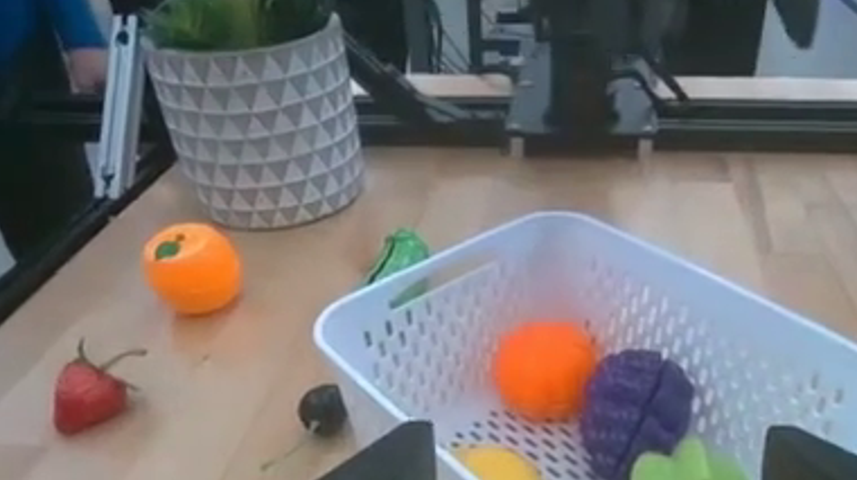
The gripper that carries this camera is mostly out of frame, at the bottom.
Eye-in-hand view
**Could you say whether the tub near 806,388 or the plant near 258,80 is closer to the end effector tips?**
the tub

